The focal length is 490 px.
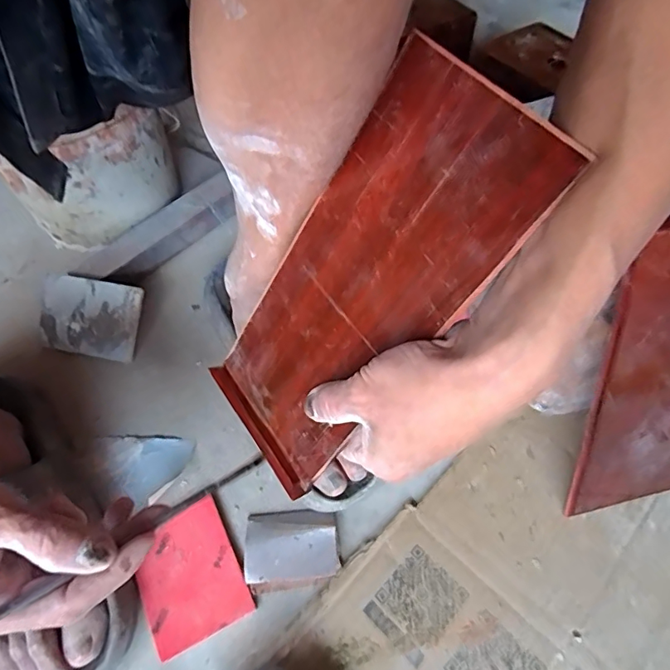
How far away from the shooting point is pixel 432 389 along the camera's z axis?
0.223m

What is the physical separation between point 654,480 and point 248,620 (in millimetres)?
337

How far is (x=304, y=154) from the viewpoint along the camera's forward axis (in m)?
0.253

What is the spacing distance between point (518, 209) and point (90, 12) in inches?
8.29

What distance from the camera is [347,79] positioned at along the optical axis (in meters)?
0.207

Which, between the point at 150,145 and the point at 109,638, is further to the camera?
the point at 150,145

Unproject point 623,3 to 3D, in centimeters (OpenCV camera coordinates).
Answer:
(10.7, -12.2, 18.1)

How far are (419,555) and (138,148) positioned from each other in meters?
0.462

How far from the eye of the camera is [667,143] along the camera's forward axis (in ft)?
0.584

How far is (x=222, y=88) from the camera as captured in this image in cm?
22.7

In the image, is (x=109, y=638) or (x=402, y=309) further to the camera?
(x=109, y=638)

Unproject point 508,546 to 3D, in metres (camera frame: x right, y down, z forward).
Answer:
(0.137, 0.167, 0.387)

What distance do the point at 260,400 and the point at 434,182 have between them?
19.1 cm

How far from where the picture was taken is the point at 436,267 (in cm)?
24.7

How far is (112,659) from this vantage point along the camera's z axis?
33.6 cm

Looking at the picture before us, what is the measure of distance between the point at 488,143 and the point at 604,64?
0.170 ft

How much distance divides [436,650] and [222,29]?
1.311 ft

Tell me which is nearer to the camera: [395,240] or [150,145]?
[395,240]

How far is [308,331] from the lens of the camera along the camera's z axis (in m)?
0.313

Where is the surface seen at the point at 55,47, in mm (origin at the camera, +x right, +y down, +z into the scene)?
(-162, -166, 283)

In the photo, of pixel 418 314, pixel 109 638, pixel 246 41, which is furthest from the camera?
pixel 109 638

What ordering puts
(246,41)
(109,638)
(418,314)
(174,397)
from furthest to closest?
(174,397) → (109,638) → (418,314) → (246,41)

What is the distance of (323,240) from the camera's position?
29.4 cm
